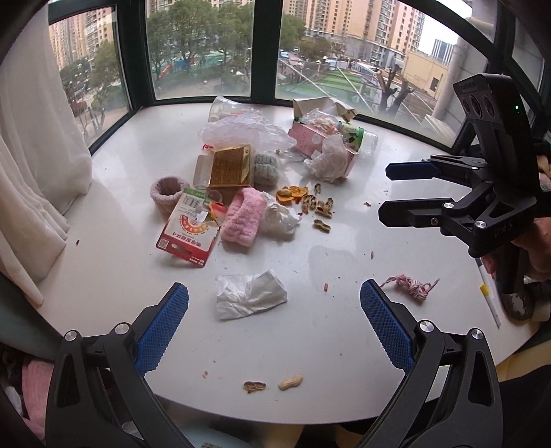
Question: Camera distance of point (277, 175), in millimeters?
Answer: 390 millimeters

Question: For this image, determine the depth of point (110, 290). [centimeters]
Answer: 25.0 centimeters

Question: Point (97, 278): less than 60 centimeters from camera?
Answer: yes

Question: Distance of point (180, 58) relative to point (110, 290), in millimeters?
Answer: 743 millimeters

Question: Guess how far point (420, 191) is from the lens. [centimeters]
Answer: 44.4 centimeters

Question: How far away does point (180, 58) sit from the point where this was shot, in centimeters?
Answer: 52.1 centimeters

